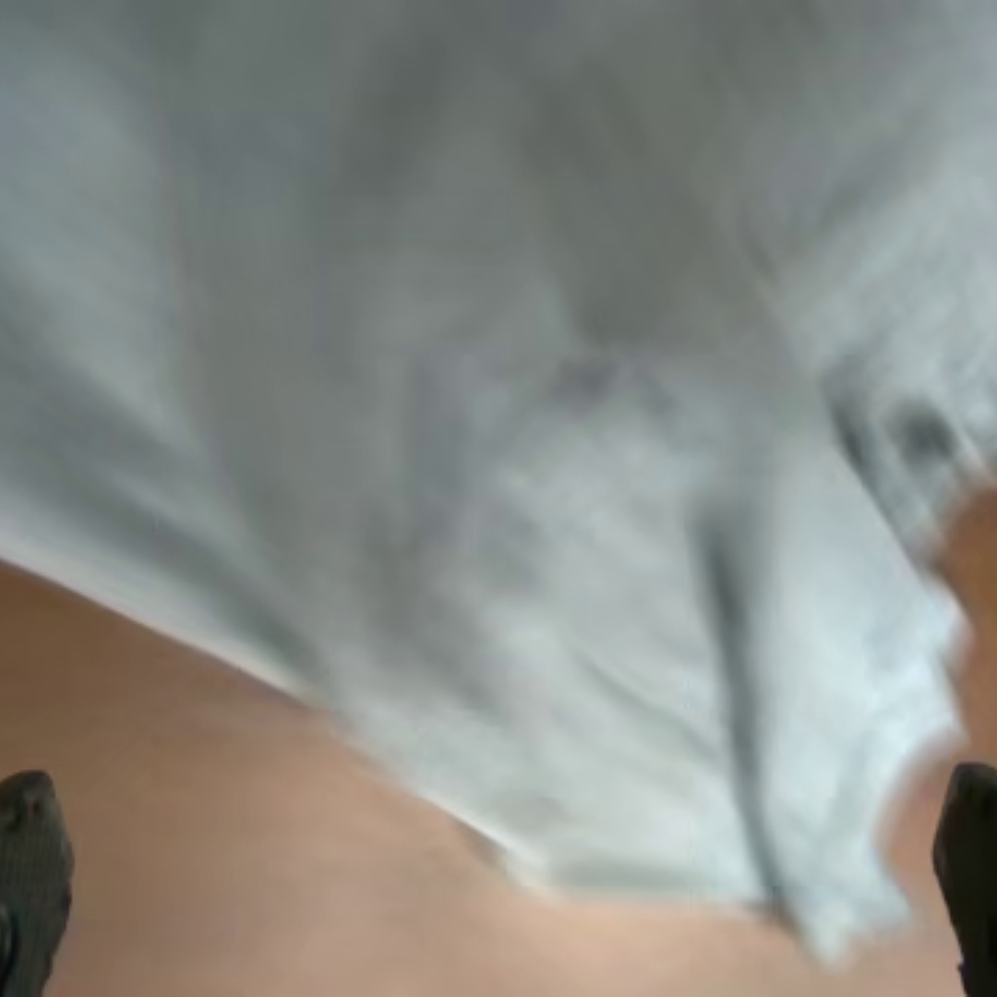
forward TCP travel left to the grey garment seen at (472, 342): 104 mm
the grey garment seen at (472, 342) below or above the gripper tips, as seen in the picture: above
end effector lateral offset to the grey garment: 7 mm to the left
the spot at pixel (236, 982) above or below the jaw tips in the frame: below
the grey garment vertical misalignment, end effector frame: 22 mm up
